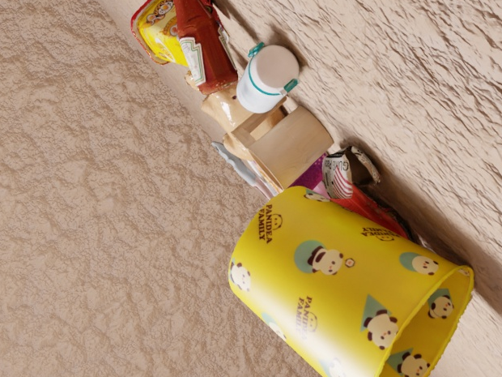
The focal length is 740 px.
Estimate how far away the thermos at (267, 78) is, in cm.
99.9
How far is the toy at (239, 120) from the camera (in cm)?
125.4
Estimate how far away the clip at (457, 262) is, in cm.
105.2
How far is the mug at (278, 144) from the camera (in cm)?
111.6
